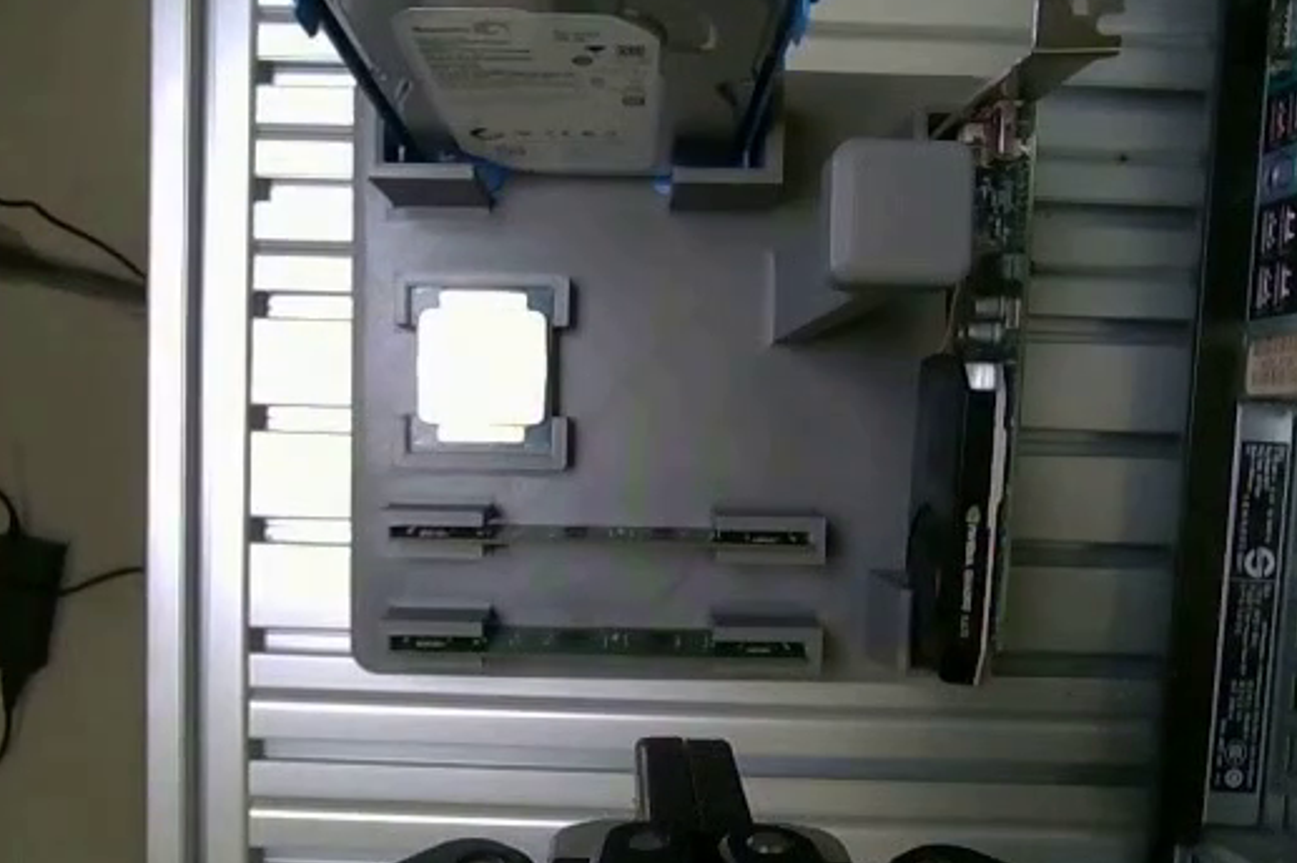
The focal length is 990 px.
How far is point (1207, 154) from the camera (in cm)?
33.7
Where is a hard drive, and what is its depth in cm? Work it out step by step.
Pixel: (568, 26)
Opposite edges: (309, 25), (801, 25)
Apparent size = 801 - 309 = 492 px
Physical size ≈ 11.0 cm
Depth = focal length · physical size / apparent size = 990 · 11.0 / 492 = 22.1 cm
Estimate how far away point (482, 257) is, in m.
0.336
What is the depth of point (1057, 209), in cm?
34.0
